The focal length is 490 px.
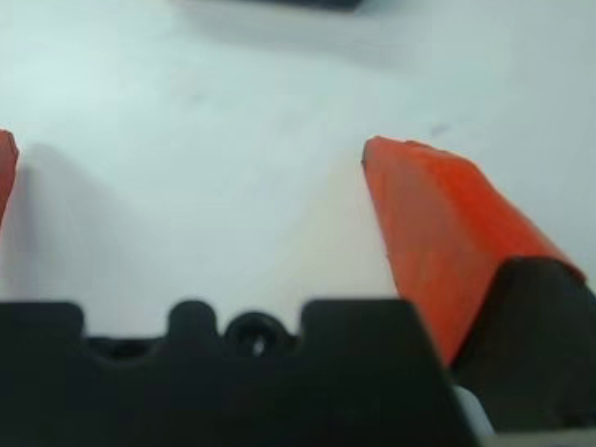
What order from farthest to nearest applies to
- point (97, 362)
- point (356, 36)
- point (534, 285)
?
point (356, 36) → point (534, 285) → point (97, 362)

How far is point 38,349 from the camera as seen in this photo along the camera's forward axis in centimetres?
5.0

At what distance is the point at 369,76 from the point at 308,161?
0.030 metres

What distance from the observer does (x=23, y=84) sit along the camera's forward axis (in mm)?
118

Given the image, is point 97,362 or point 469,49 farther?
point 469,49

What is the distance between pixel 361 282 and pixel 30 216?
7.9cm

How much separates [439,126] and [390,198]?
32mm

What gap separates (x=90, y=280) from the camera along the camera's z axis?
0.108 meters

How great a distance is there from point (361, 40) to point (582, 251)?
0.239ft

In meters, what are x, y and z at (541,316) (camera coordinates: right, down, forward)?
(0.033, 0.013, 0.077)

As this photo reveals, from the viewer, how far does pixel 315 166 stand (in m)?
0.124

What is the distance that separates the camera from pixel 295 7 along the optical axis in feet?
0.448

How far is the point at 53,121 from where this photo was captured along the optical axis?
116 millimetres

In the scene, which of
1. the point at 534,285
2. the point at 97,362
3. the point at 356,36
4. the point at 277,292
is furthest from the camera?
the point at 356,36

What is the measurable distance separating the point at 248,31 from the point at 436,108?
5.3 cm

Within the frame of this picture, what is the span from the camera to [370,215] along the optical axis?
123mm

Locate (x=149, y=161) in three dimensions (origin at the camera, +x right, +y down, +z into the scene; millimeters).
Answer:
(-36, -15, 118)

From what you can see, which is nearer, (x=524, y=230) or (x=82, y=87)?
(x=524, y=230)

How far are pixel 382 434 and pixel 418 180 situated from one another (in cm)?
5.9

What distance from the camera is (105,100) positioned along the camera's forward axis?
4.73 inches

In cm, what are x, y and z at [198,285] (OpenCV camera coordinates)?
(-2.2, 1.4, 11.2)

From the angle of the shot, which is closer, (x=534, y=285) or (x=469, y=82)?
(x=534, y=285)

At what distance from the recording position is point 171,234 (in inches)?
4.47
